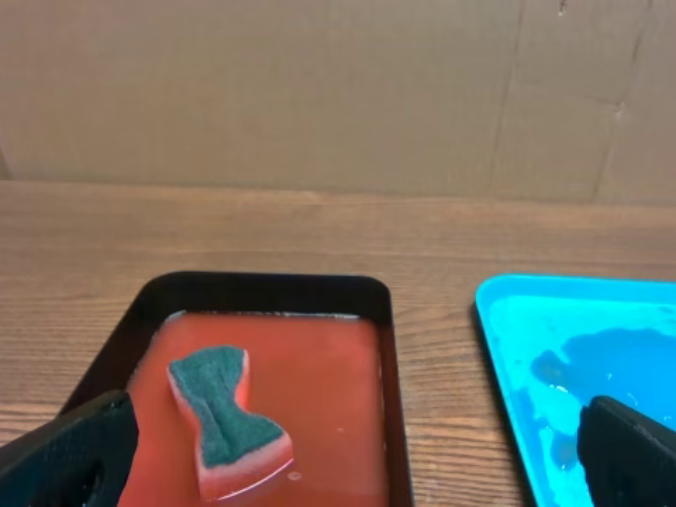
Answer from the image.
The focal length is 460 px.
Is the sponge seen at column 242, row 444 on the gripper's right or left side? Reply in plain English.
The lateral correction needed for the sponge seen at column 242, row 444 is to the left.
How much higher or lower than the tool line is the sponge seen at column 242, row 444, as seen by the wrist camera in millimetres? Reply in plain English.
Viewed through the wrist-mounted camera, the sponge seen at column 242, row 444 is displaced vertically from the gripper's boresight by 124 millimeters down.
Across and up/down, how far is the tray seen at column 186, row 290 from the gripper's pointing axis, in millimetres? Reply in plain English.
The alignment correction needed for the tray seen at column 186, row 290 in the end effector's frame is 136 millimeters left and 112 millimeters down.
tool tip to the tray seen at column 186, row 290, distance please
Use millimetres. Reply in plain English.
From the fingertips, the distance to the tray seen at column 186, row 290 comes to 297 millimeters.
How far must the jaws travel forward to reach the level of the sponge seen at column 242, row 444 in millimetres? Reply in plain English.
Measured along the approach axis, the fingertips are short of the sponge seen at column 242, row 444 by 101 millimeters.
